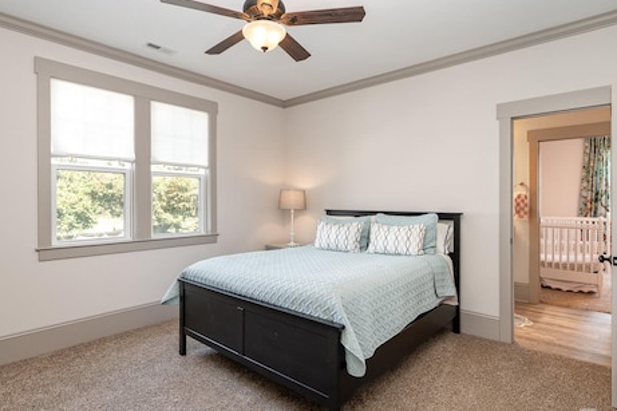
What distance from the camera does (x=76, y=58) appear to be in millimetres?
3120

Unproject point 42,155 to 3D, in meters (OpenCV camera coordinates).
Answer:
(-2.27, -0.42, 2.91)

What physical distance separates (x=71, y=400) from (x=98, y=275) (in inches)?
50.9

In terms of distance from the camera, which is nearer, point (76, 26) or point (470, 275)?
point (76, 26)

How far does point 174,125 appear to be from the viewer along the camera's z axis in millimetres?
3905

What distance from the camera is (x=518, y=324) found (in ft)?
12.9

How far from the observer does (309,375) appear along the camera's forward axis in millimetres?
2113

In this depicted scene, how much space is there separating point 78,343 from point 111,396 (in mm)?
1117

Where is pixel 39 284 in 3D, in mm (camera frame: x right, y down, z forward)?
(-2298, 671, 2923)

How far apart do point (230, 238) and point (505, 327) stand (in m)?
3.07

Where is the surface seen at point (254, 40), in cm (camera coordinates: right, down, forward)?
(-33, -99, 211)

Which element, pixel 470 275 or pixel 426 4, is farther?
pixel 470 275

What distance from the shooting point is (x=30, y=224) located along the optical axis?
9.40 ft

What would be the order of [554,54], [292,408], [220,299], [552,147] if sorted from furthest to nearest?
[552,147] > [554,54] > [220,299] > [292,408]

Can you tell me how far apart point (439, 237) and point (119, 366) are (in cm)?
305

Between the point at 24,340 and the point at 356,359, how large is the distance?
2.75m

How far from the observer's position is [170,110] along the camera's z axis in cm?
387

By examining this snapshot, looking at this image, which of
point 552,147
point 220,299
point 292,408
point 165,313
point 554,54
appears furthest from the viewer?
point 552,147

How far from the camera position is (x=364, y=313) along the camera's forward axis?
2.19 meters

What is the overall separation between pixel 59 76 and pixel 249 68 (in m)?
1.82

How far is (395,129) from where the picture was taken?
4113mm

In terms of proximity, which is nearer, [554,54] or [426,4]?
[426,4]

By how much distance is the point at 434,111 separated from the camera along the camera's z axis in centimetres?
381
